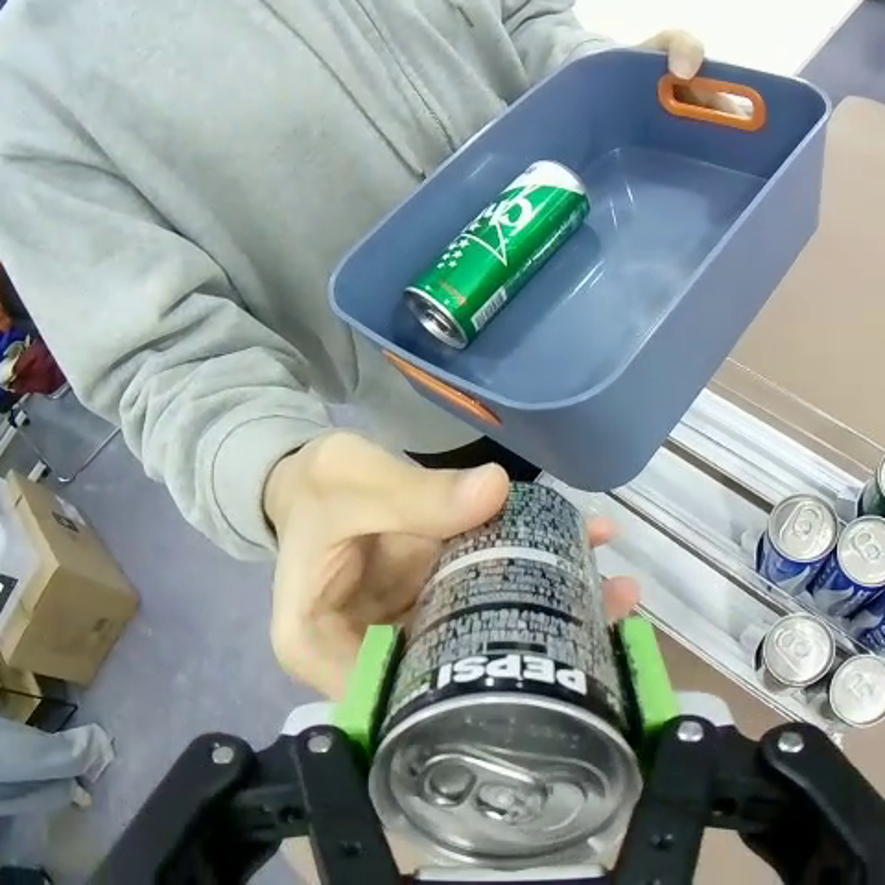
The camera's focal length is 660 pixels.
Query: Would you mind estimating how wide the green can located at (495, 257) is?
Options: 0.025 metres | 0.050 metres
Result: 0.050 metres
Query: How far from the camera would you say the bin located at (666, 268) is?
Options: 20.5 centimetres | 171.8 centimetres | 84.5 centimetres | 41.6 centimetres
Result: 41.6 centimetres
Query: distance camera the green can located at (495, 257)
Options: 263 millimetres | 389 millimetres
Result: 389 millimetres
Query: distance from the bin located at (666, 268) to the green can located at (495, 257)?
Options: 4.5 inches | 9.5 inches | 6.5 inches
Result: 4.5 inches
